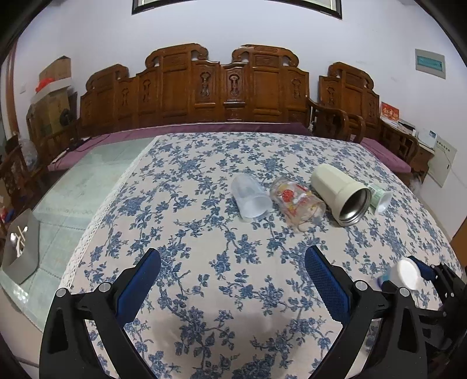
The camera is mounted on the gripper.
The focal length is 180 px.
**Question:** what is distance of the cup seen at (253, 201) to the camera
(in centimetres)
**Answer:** Approximately 32.7 cm.

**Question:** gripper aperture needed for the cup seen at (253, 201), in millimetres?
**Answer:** I'd put it at 56 mm.

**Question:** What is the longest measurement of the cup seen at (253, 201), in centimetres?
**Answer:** 9.6 cm end to end.

